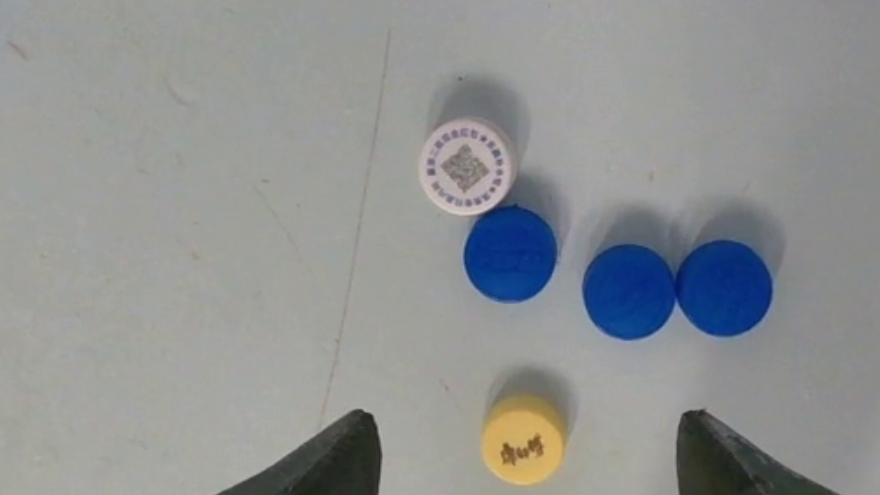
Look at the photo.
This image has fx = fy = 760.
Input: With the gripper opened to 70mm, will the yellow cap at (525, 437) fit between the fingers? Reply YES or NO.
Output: YES
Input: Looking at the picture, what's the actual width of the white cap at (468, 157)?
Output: 30mm
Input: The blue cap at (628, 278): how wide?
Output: 28mm
